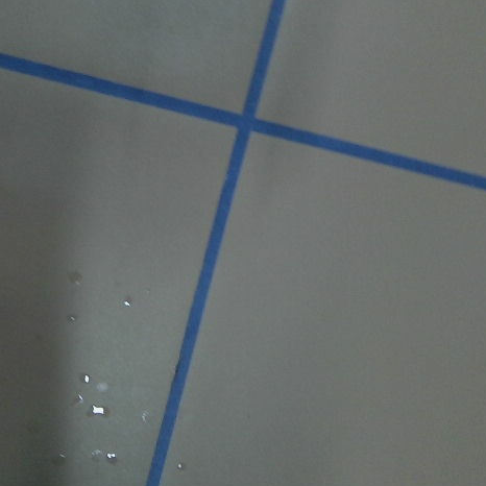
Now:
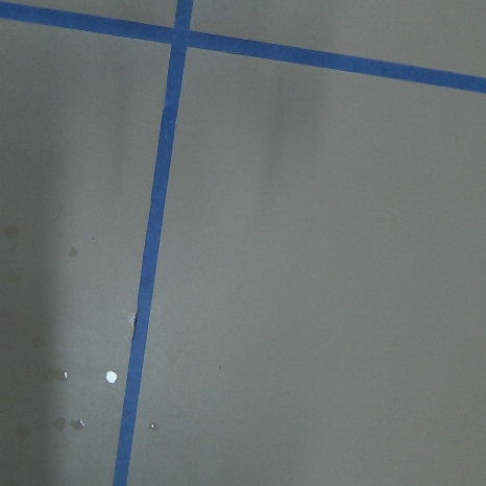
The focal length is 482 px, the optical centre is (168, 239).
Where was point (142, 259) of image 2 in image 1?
[189, 312]
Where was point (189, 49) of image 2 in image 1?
[252, 133]
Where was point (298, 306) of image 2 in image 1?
[323, 368]
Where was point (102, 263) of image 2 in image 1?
[153, 312]
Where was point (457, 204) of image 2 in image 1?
[470, 292]
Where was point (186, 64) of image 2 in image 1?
[248, 146]
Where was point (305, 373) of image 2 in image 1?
[322, 430]
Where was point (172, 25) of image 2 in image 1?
[241, 112]
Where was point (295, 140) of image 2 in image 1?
[335, 221]
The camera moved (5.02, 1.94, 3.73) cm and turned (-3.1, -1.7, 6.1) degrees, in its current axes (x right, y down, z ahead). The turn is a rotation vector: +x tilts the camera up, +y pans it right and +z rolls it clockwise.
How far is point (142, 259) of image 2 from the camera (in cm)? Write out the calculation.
Match in image 1: (189, 312)
Lens distortion: small
With the camera's turn undone = (189, 312) rotated by (3.1, 1.7, -6.1) degrees = (209, 282)
Parallax in x = 209 - 142 = 67 px
Pixels from centre = 209 - 168 = 41 px
Depth = (focal length · move right - pixels from centre · move ahead) / parallax = (482 · 5.02 - 41 · 3.73) / 67 = (2419.64 - 152.93) / 67 = 2266.71 / 67 = 33.8 cm
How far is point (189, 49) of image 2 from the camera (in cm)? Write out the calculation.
Match in image 1: (252, 133)
Lens distortion: small
With the camera's turn undone = (252, 133) rotated by (3.1, 1.7, -6.1) degrees = (255, 95)
Parallax in x = 255 - 189 = 66 px
Pixels from centre = 255 - 168 = 87 px
Depth = (focal length · move right - pixels from centre · move ahead) / parallax = (482 · 5.02 - 87 · 3.73) / 66 = (2419.64 - 324.51) / 66 = 2095.13 / 66 = 31.7 cm
